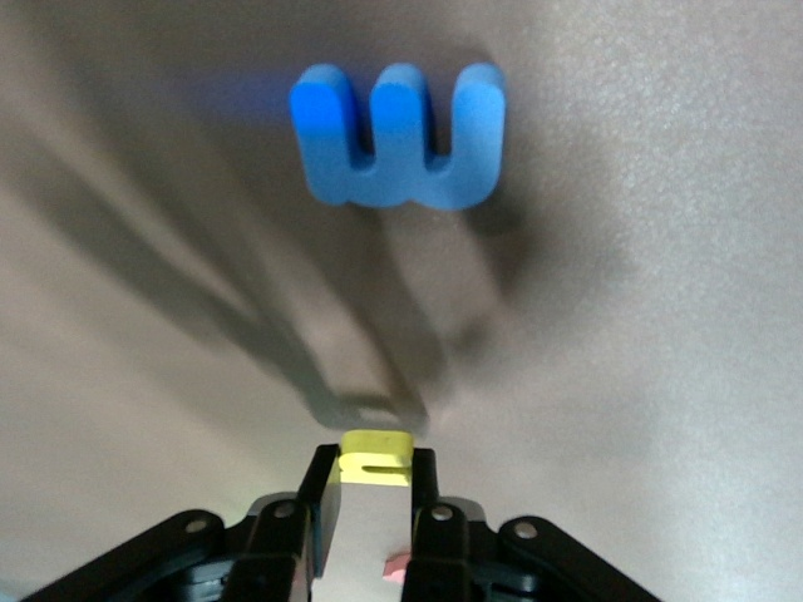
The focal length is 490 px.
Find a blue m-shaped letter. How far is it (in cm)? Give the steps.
Position in the image: (403, 172)
Edge pixels: (397, 64), (397, 205)
Size in the image = 205 - 64 = 141 px
Physical size ≈ 2.4 cm
Distance from the camera = focal length × physical size / size in the image = 490 × 2.4 / 141 = 8.3 cm
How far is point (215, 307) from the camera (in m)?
0.135
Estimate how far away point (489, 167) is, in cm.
8.5
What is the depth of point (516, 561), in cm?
10.4
